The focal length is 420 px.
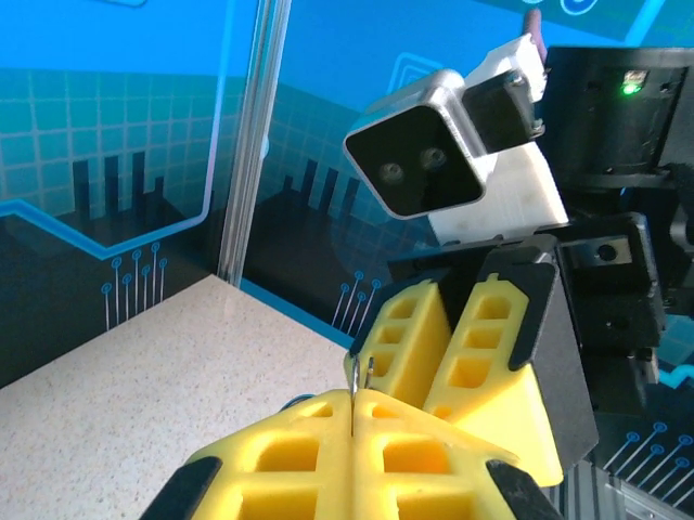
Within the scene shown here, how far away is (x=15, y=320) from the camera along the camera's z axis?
20.90 inches

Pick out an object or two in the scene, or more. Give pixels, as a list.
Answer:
- thin silver wire ring (355, 374)

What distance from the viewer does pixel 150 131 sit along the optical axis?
23.18 inches

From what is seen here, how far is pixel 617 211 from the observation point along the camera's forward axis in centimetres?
21.4

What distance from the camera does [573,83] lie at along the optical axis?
18.1 centimetres

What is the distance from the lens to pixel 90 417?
0.549m

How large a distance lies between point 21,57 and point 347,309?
608mm

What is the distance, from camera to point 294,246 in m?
0.835

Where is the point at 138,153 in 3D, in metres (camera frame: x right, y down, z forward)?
(-0.293, -0.149, 0.588)

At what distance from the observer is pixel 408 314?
0.149m

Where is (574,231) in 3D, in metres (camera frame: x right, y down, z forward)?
(0.080, -0.010, 0.147)

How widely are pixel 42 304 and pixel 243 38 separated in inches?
19.23

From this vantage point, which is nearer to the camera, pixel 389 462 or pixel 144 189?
pixel 389 462

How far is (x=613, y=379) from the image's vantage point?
5.63 inches

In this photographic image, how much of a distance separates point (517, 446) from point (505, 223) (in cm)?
8.9

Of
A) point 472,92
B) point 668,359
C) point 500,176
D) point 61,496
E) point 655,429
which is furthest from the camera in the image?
point 655,429

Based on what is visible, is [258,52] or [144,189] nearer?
[144,189]

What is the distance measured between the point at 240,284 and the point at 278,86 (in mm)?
413
